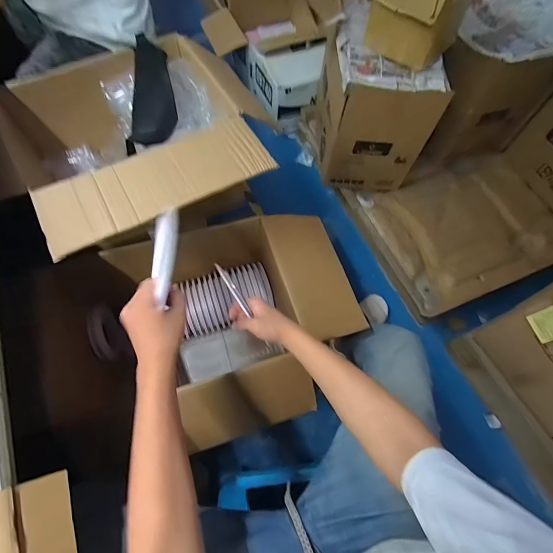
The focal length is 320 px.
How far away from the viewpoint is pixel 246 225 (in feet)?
3.140

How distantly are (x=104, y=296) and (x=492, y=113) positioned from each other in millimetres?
1566

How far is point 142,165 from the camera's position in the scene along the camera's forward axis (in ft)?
2.341

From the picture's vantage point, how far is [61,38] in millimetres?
887

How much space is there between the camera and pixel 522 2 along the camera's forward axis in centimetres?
118.7

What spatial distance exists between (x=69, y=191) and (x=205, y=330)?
0.573 m

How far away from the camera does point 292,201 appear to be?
1525 mm

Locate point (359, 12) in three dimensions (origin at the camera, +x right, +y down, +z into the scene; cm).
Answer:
(29.2, -92.7, 118.8)

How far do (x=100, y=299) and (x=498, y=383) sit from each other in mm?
1291

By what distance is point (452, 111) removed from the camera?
1303 millimetres

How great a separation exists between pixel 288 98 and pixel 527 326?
4.292 feet

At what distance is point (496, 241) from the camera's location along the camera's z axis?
139.2cm

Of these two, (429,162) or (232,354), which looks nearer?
(232,354)

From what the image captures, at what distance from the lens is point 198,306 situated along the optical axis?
3.427 ft

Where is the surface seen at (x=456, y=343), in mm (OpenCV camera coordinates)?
(641, 243, 1139)

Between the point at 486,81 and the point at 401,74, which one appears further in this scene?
the point at 486,81

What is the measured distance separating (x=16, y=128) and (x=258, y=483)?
114.1 centimetres

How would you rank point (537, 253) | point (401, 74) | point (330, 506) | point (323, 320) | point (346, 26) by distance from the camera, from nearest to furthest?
point (330, 506) → point (323, 320) → point (401, 74) → point (346, 26) → point (537, 253)

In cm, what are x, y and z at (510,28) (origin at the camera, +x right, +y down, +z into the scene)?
(85.0, -89.8, 123.2)

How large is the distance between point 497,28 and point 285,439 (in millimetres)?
1689

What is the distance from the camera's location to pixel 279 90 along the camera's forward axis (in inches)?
58.98

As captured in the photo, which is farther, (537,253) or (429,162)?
(429,162)

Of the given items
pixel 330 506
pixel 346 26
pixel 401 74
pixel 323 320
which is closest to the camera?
pixel 330 506
